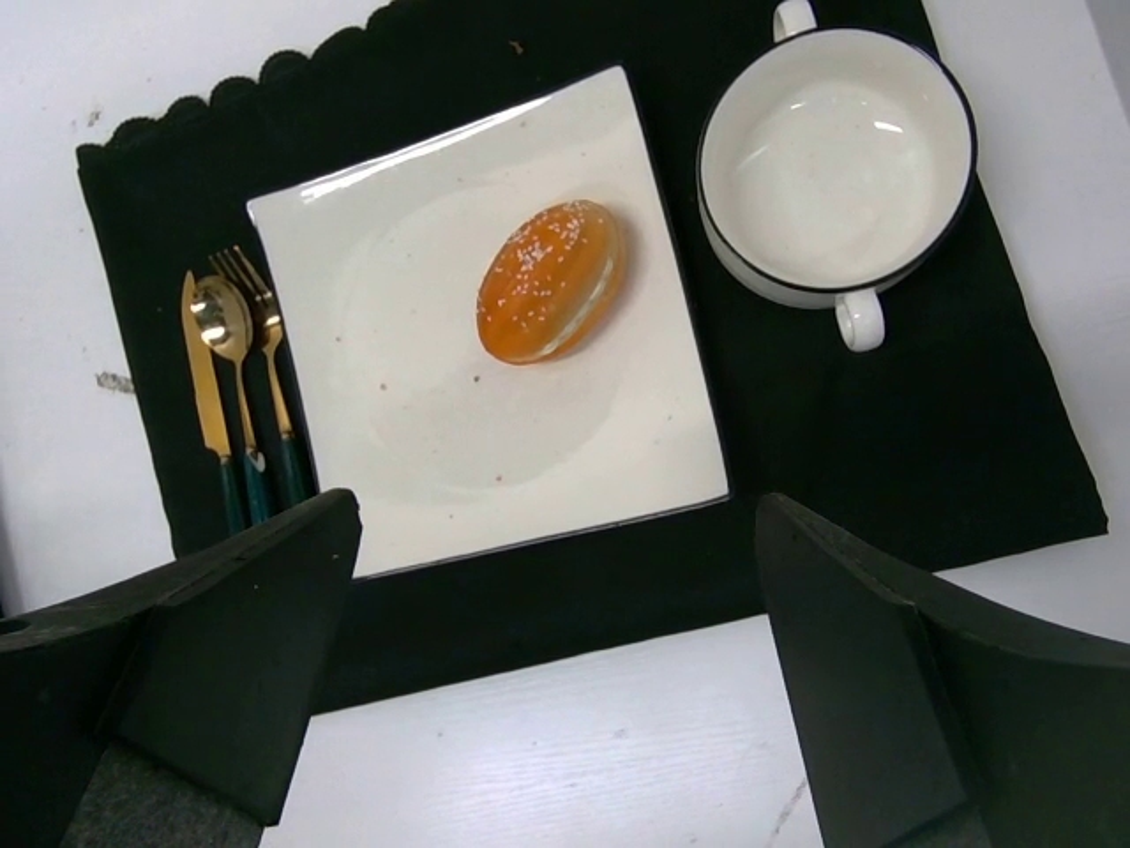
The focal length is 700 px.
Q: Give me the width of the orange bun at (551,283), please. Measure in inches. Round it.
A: about 2 inches
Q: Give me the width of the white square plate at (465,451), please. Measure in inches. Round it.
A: about 8 inches
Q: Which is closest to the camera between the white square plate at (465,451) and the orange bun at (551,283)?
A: the orange bun
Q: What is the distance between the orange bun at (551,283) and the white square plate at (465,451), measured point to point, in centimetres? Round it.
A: about 10 centimetres
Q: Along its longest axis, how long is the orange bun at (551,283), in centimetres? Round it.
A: about 8 centimetres
